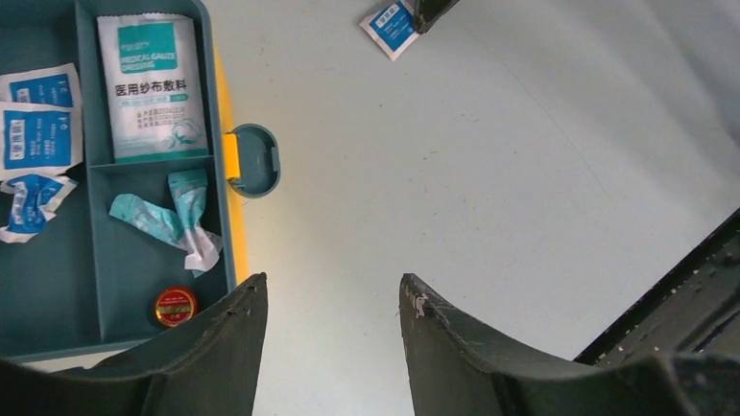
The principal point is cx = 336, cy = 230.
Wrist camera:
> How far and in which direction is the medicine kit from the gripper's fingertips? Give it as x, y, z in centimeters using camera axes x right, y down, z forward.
(-16.9, 1.3, 10.4)
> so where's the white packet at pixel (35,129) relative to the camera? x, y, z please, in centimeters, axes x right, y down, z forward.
(-18.5, -6.2, 25.1)
